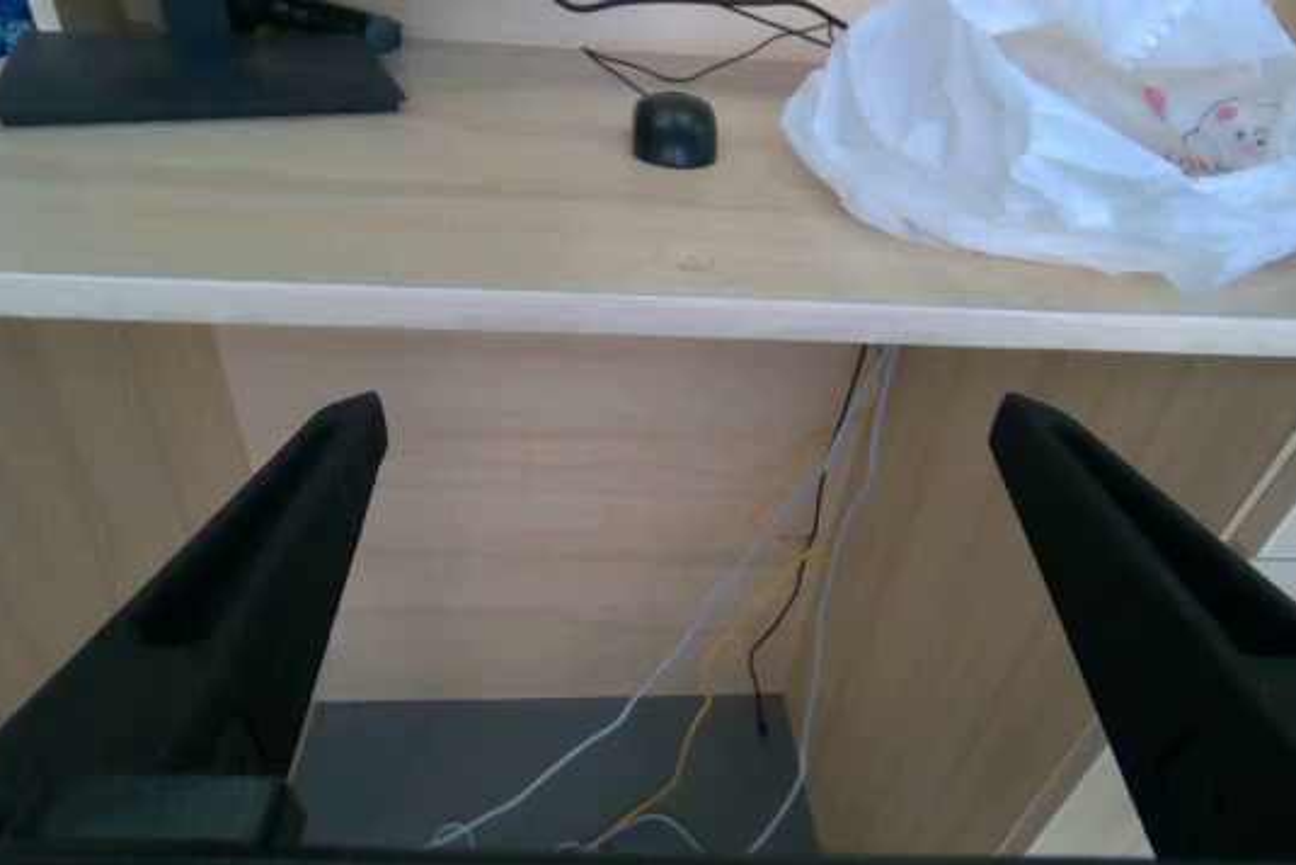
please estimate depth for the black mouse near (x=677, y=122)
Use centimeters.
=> Its depth is about 48.3 centimeters.
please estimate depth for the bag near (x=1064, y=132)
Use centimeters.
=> Its depth is about 32.2 centimeters.
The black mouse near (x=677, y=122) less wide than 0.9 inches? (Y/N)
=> N
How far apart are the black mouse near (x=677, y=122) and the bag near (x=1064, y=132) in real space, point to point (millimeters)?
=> 230 millimeters or so.
